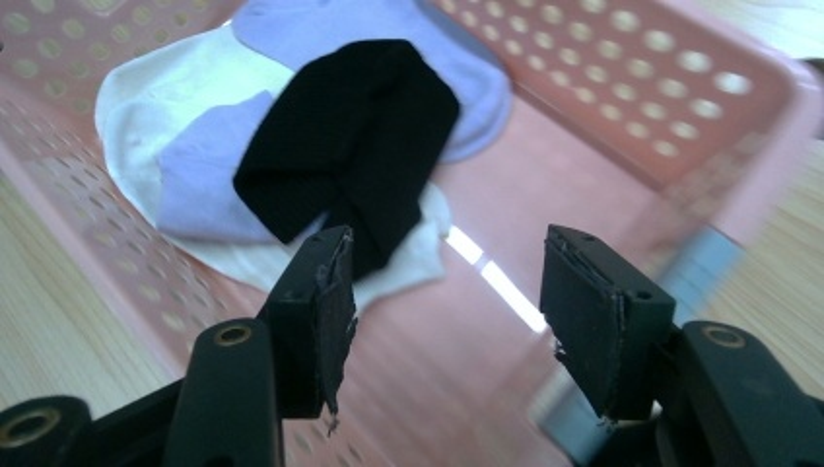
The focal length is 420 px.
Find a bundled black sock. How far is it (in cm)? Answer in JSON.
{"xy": [346, 143], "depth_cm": 20.3}
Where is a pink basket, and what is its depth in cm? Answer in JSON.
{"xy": [665, 121], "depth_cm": 18.3}
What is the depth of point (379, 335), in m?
0.204
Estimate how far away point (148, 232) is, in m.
0.199
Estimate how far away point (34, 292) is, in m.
0.232
